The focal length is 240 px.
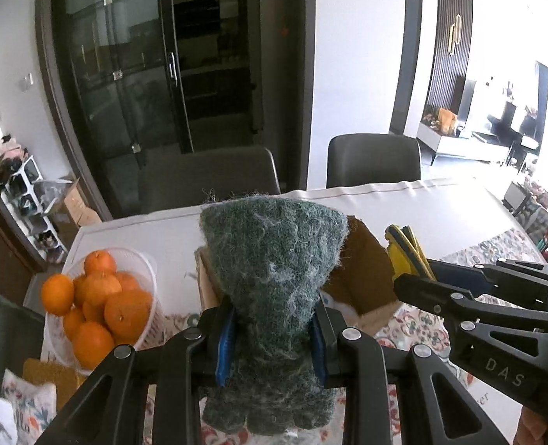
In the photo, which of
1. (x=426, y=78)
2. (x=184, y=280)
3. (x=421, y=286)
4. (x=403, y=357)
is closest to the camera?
(x=403, y=357)

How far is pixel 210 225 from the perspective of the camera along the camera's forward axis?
94mm

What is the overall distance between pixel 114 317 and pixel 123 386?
282mm

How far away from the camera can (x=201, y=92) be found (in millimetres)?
2527

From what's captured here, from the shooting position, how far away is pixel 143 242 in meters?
0.502

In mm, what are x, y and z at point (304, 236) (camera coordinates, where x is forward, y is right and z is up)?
(92, 12, -5)

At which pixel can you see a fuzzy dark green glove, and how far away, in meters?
(272, 275), 0.084 meters

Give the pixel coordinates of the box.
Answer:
(367, 271)

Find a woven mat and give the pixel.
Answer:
[52,373]

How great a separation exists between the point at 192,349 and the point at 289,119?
5.327 ft

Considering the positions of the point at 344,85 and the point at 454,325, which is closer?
the point at 454,325

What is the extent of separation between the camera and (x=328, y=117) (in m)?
1.320

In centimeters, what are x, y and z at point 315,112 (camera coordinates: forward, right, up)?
(128.5, 24.4, 64.6)

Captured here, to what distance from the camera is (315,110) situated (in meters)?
1.278

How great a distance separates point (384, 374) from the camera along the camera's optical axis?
0.177 ft

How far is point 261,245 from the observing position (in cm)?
8.6

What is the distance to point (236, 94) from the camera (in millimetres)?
2563

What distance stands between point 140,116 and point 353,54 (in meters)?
1.282

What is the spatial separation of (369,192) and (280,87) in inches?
42.53

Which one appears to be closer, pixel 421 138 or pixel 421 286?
pixel 421 286
